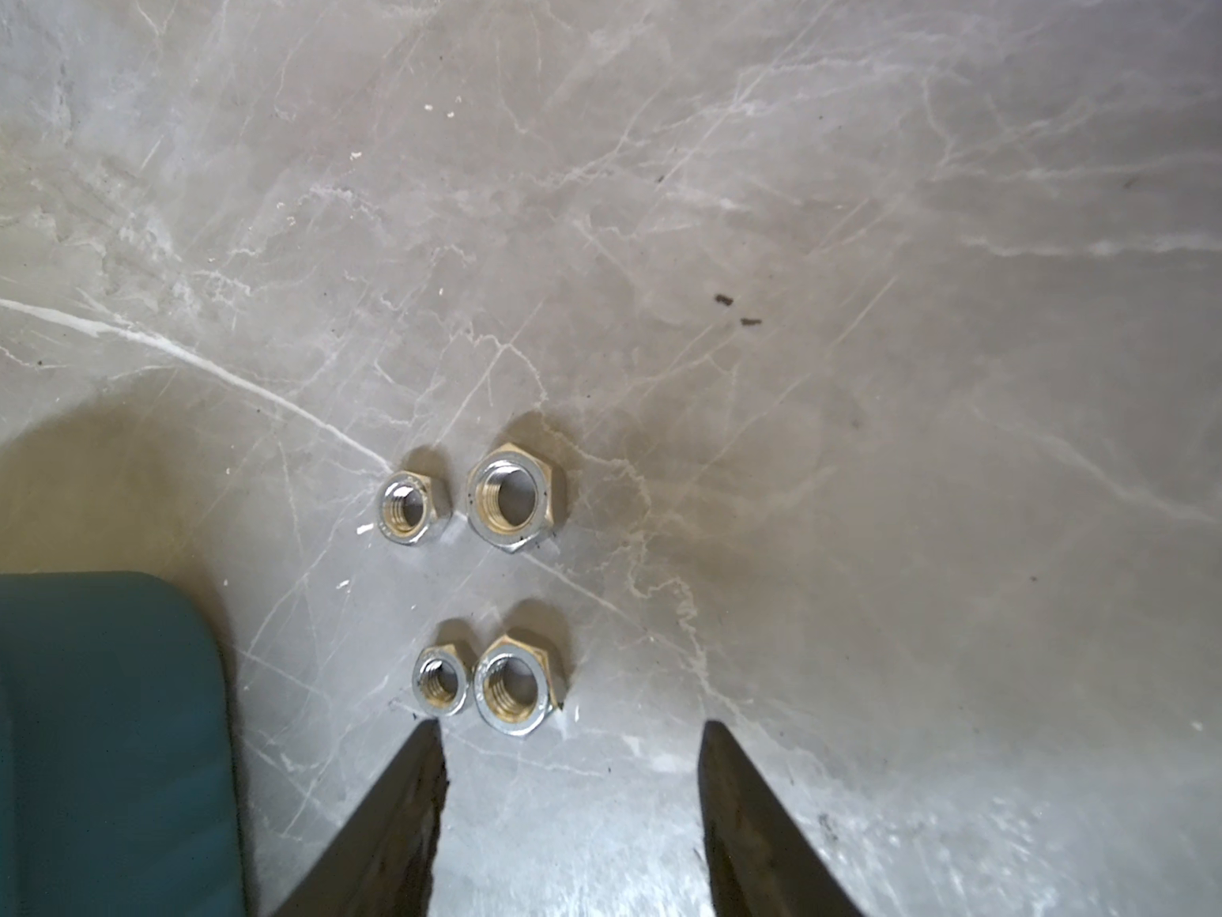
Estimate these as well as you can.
depth to the small nut at 416,500:
15.9 centimetres
the small nut at 416,500 span across:
2.2 centimetres
